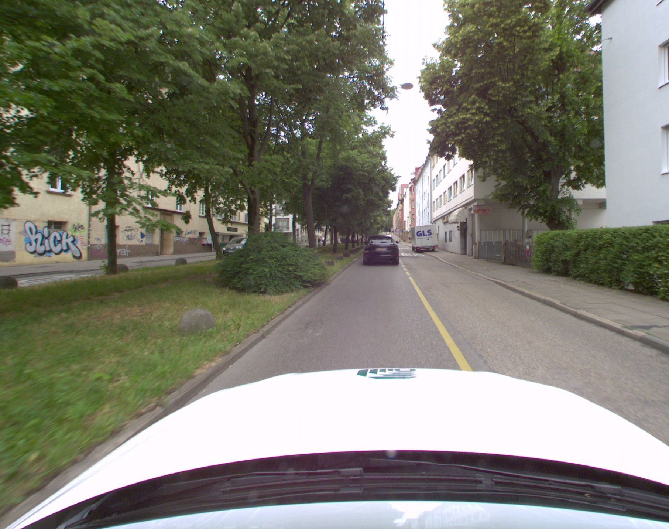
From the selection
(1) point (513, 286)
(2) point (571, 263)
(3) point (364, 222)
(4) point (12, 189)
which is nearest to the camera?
(4) point (12, 189)

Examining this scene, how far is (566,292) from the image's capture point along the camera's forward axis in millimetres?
8678

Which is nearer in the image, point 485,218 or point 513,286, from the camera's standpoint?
point 513,286

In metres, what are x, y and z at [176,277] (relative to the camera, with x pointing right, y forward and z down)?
(-4.73, 11.87, 0.34)

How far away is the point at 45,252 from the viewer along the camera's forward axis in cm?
2199

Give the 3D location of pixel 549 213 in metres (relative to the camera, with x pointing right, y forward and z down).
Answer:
(10.51, 16.04, -2.41)

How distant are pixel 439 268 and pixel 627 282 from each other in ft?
32.9

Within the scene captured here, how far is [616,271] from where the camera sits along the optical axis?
8874mm

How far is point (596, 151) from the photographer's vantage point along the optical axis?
15.8m

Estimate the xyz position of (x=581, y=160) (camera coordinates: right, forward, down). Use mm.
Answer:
(12583, 16296, -5155)

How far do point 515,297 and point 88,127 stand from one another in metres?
9.41

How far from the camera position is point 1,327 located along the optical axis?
17.1 ft

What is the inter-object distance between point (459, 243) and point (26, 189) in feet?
92.6

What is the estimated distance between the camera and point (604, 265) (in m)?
9.30

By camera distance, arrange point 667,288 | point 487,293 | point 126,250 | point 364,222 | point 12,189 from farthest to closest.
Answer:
point 364,222
point 126,250
point 487,293
point 667,288
point 12,189

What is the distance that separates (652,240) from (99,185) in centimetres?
1387

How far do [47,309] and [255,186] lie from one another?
4860mm

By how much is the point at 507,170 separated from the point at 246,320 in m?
15.9

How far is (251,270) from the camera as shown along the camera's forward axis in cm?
934

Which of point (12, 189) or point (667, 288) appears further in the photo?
point (667, 288)

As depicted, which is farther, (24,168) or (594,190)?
(594,190)

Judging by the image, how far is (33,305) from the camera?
7.30 m

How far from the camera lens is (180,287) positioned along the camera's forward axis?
9.01 metres
